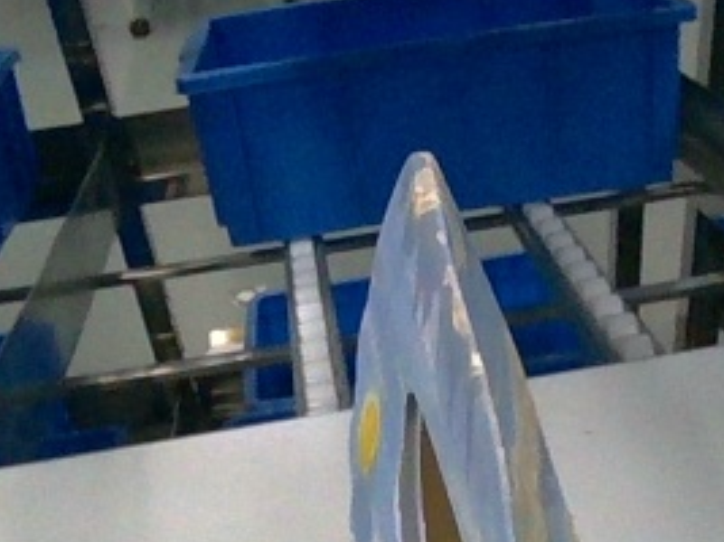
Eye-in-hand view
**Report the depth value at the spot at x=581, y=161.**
1054 millimetres

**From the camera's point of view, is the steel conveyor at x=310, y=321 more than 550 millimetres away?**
Yep

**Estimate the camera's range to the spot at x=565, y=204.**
1091 millimetres

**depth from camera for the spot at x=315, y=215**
1052 millimetres

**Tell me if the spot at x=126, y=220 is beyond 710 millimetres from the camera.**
Yep

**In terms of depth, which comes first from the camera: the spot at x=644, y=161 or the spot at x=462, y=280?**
The spot at x=462, y=280

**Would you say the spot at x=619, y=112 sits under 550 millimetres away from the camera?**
Nope

